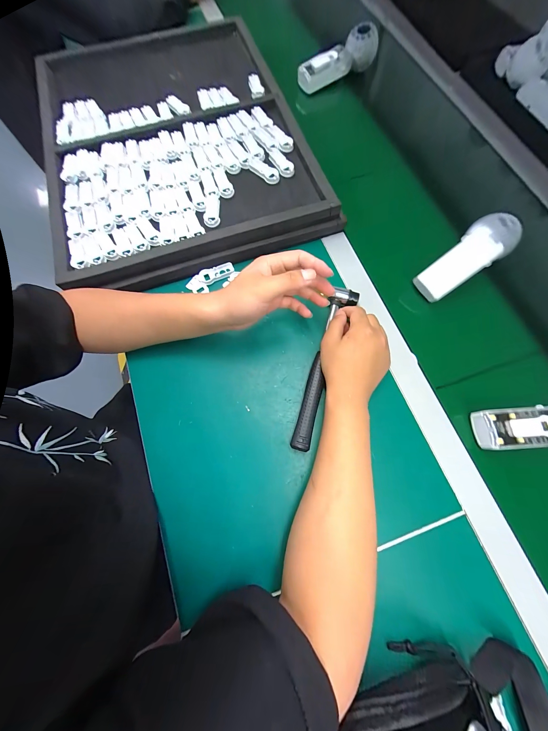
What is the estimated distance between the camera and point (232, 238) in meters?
0.367

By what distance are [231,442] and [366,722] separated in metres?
0.261

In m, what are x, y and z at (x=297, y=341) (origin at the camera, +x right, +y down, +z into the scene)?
(0.036, -0.035, 0.365)

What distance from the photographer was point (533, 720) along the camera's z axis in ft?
0.753

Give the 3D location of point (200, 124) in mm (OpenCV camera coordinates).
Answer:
(-128, -420, 429)

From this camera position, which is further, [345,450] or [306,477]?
[306,477]

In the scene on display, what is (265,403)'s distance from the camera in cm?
33.6

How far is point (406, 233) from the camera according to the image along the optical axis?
1.669ft

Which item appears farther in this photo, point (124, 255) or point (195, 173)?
point (195, 173)

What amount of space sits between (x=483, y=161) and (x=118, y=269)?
768 mm

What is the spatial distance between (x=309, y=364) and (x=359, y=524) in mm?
197

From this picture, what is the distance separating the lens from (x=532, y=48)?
430 millimetres

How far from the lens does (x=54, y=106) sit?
0.451 metres

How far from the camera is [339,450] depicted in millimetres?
272

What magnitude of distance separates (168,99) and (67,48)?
272mm

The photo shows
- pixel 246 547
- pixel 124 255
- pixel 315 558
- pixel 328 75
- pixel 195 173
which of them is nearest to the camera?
pixel 315 558

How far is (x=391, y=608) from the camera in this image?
0.917 feet

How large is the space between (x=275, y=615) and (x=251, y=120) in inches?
26.87

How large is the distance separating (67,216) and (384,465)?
0.592 metres

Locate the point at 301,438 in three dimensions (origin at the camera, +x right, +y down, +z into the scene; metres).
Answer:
(0.035, 0.091, 0.308)

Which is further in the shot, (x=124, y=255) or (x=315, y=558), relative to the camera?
(x=124, y=255)

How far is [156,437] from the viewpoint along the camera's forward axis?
335mm

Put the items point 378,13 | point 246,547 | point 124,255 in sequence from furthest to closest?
point 378,13 > point 124,255 > point 246,547
